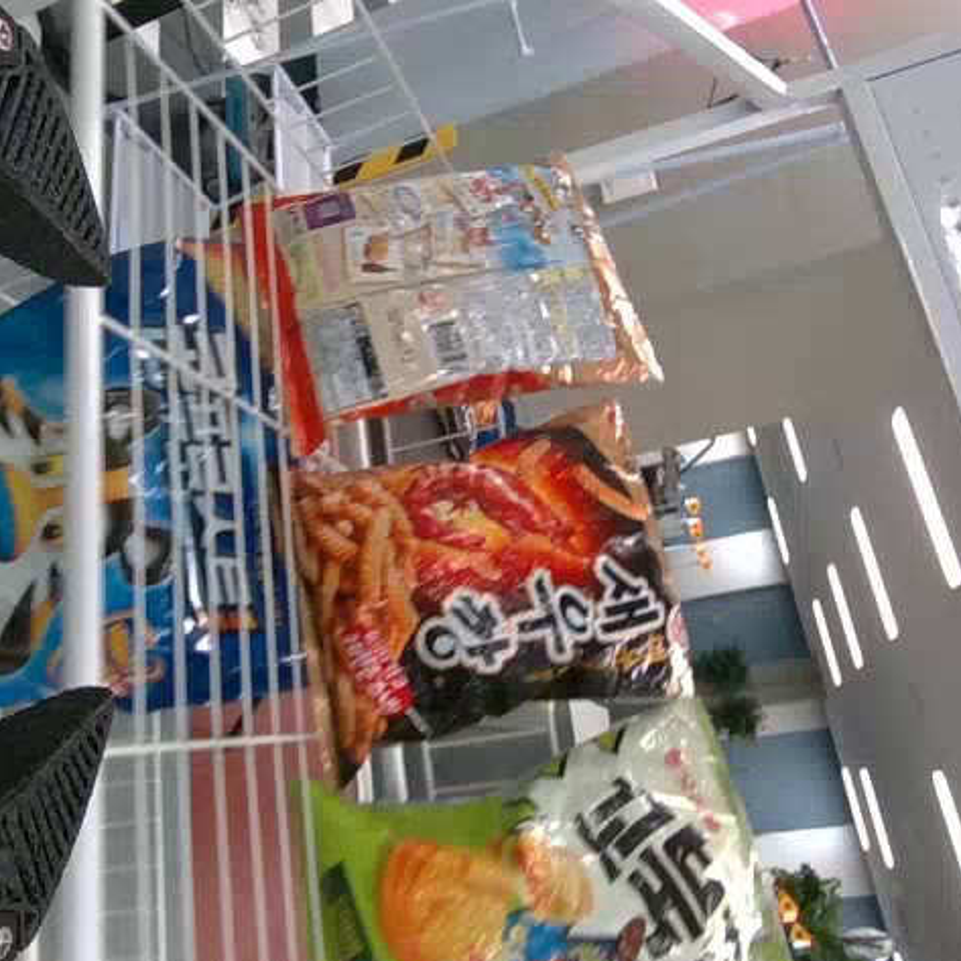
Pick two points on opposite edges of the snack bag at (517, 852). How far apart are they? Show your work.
Real size ≈ 21.2 cm
Edges: (318, 869), (749, 834)
Apparent size = sqrt((749 - 318)^2 + (869 - 834)^2) = 432 px
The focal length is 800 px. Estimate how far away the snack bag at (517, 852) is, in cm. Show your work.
Depth = focal length * real size / apparent size = 800 * 21.2 / 432 = 39.3 cm
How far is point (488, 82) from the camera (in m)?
1.954
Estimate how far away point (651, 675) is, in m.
0.416
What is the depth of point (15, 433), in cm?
43.9
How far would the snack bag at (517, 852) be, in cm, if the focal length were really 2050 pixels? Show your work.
Depth = focal length * real size / apparent size = 2050 * 21.2 / 432 = 100.6 cm
